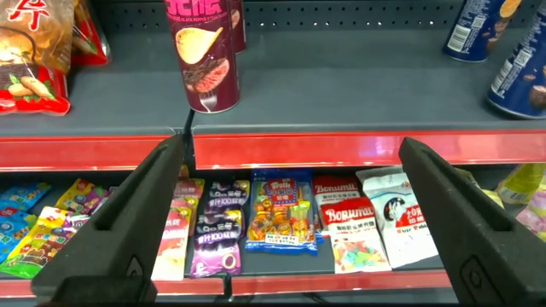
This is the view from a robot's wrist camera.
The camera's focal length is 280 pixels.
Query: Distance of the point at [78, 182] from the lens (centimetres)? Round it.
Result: 79cm.
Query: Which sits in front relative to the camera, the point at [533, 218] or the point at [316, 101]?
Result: The point at [316, 101].
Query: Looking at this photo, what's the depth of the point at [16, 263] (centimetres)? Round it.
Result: 70cm.
